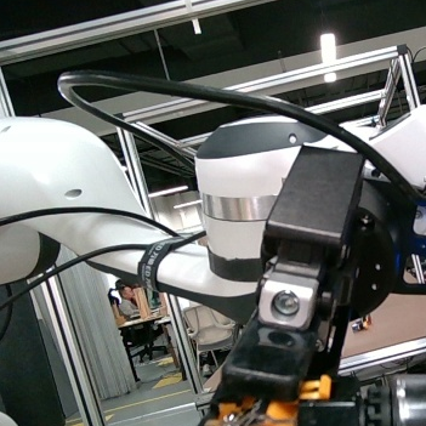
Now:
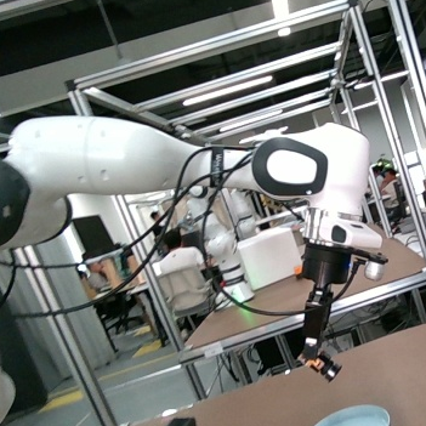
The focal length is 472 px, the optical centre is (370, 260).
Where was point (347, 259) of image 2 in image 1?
moved
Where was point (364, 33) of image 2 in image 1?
[412, 81]
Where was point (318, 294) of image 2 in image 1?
moved
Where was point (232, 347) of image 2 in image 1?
hidden
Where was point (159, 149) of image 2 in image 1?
moved
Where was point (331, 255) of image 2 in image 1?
moved
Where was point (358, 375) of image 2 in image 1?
out of view
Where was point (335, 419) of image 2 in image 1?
out of view
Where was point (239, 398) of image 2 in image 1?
out of view
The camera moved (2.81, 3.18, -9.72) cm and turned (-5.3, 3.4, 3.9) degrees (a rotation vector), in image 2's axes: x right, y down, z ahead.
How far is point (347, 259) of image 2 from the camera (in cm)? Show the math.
In image 1: it moved, so can't triangulate
Depth ≈ 67.7 cm
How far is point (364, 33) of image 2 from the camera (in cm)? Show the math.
In image 1: (412, 81)
Lens distortion: small
Corrected for the turn = (412, 81) rotated by (5.3, -3.4, -3.9) degrees = (371, 28)
Shift in x = 371 - 364 = 7 px, too small to triangulate
Depth ≈ 202.9 cm
